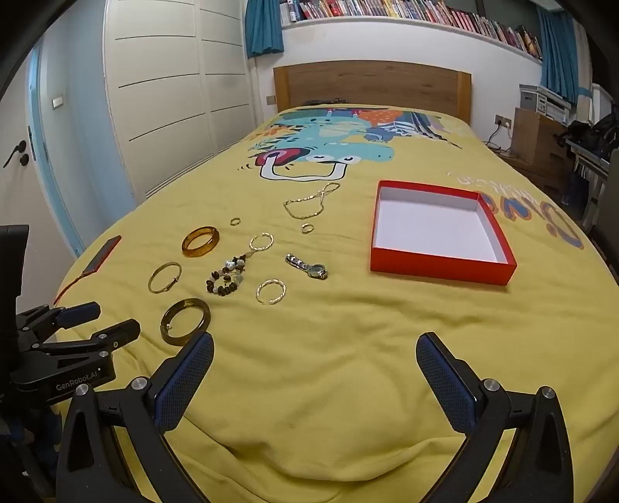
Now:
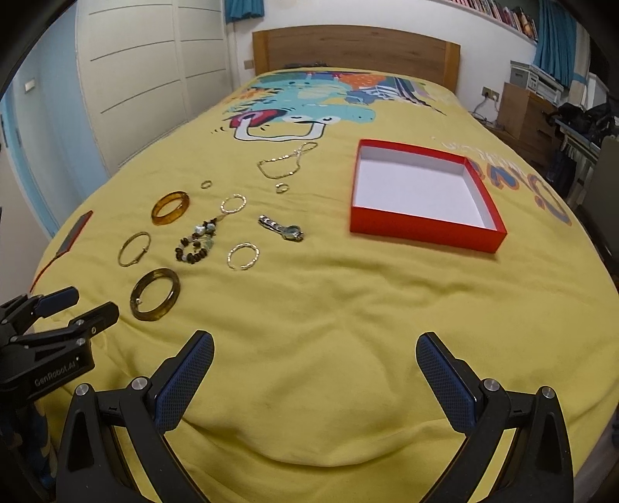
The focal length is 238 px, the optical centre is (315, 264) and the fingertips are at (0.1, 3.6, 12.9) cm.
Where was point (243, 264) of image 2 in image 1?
[271, 299]
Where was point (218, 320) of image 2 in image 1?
[246, 348]
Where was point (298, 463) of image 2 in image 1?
[313, 478]
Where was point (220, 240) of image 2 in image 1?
[249, 276]
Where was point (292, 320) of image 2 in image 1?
[315, 350]
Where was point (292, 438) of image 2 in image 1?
[307, 454]
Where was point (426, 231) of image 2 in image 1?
[441, 268]
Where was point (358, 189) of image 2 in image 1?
[378, 230]
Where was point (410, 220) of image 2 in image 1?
[426, 259]
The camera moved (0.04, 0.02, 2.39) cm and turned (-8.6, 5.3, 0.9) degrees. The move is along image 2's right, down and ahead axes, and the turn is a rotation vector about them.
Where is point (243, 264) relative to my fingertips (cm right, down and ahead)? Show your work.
Same point in image 1: (271, 299)
Lens distortion: small
Corrected for the turn = (271, 299) rotated by (8.6, -5.3, -0.9) degrees = (249, 264)
Parallax in x = 249 - 243 = 6 px, too small to triangulate
Depth by eye: about 26.3 cm
Right of the camera: about -8.2 cm
Down from the camera: about 0.0 cm
Offset = (right, down, depth) - fingertips = (-8.2, 0.0, 26.3) - (0.1, 3.6, 12.9) = (-8.3, -3.6, 13.4) cm
Would closing now pinch that exact spot? no
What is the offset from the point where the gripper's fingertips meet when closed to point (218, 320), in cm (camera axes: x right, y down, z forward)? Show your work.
Same point in image 1: (246, 348)
Lens distortion: small
Corrected for the turn = (246, 348) rotated by (8.6, -5.3, -0.9) degrees = (226, 313)
Parallax in x = 226 - 218 = 8 px, too small to triangulate
Depth by eye: about 21.7 cm
Right of the camera: about -9.5 cm
Down from the camera: about 5.6 cm
Offset = (right, down, depth) - fingertips = (-9.5, 5.6, 21.7) - (0.1, 3.6, 12.9) = (-9.6, 2.0, 8.8) cm
Would closing now pinch that exact spot? no
